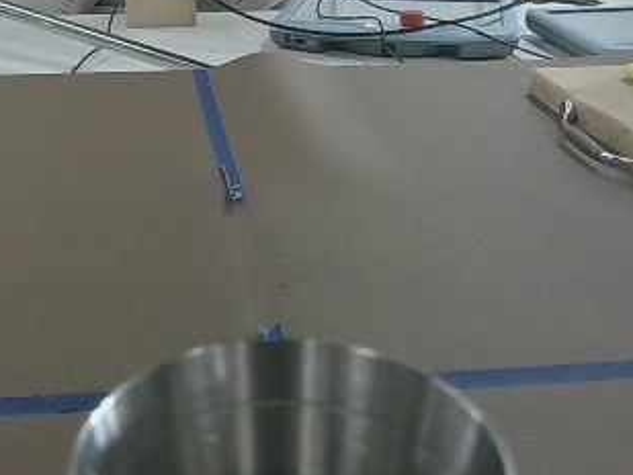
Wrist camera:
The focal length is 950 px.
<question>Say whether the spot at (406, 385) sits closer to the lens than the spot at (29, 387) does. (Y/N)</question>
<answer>Y</answer>
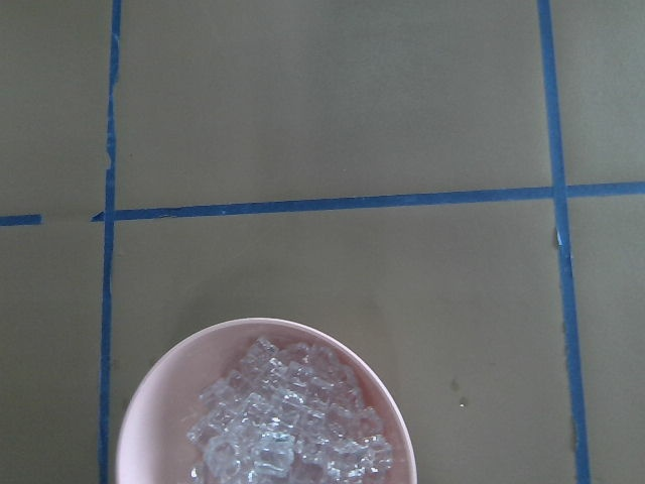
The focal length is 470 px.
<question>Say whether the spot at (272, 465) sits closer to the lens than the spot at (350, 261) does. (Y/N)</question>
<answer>Y</answer>
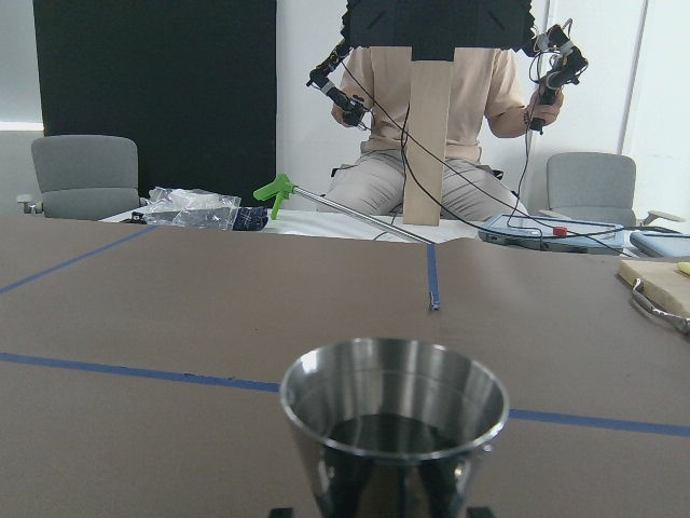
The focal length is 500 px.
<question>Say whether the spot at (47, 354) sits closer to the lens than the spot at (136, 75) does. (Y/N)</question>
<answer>Y</answer>
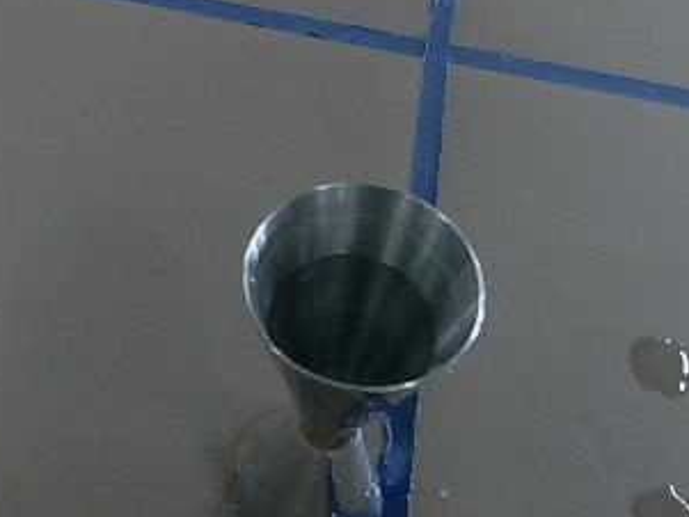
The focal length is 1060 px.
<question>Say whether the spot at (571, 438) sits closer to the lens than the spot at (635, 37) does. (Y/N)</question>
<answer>Y</answer>
